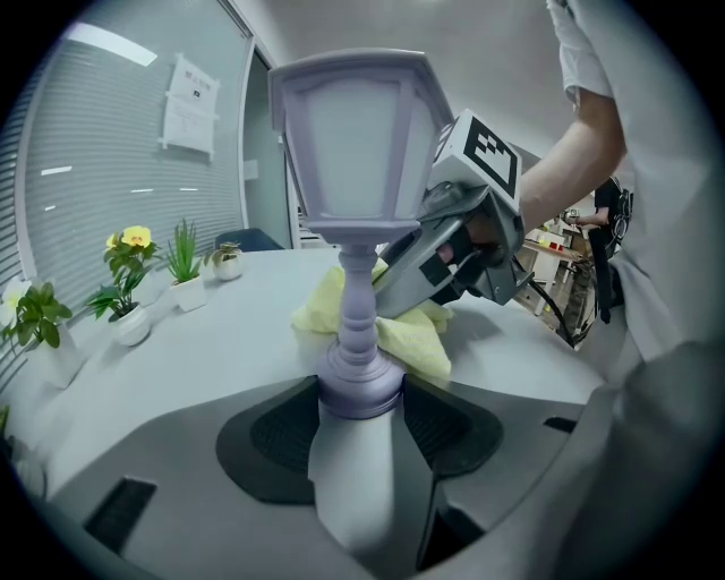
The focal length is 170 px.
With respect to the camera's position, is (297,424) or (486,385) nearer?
(297,424)

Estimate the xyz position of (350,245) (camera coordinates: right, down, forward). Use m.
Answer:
(-0.005, -0.018, 0.067)

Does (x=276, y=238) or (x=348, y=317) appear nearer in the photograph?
(x=348, y=317)

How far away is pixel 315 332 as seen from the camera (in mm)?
176

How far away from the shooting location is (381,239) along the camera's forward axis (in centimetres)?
6.3

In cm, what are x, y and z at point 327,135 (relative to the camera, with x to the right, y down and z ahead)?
(-1.0, -4.7, 4.0)

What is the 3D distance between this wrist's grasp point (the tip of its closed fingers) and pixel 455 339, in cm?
11.0

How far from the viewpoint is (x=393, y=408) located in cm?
10.7

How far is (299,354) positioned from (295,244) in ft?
6.94

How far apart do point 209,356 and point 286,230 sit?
207.4 cm

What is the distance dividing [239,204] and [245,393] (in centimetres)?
127.3

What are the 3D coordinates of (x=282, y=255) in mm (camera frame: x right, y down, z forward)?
(-240, -108, 483)

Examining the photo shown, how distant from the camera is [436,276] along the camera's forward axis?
0.11 m

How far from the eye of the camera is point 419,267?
0.11 m

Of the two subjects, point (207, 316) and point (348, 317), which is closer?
point (348, 317)

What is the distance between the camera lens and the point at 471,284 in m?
0.14

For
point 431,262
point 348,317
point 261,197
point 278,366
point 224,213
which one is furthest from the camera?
point 261,197

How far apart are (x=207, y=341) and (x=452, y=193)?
0.27 metres

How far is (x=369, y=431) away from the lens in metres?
0.09

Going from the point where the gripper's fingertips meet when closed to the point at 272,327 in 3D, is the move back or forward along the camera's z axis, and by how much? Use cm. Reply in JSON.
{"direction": "forward", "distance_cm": 6.9}

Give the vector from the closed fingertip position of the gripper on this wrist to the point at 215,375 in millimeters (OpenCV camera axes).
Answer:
(-136, 21, 3)

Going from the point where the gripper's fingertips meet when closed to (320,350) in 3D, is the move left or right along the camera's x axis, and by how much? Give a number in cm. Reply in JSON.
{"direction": "left", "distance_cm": 4.7}

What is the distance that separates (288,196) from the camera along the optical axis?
173.8cm

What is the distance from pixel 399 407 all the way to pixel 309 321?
112 mm

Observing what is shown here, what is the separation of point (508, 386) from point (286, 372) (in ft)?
0.62

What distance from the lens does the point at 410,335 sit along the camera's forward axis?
0.11m

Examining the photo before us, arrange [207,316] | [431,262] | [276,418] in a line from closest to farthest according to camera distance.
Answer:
[276,418] → [431,262] → [207,316]
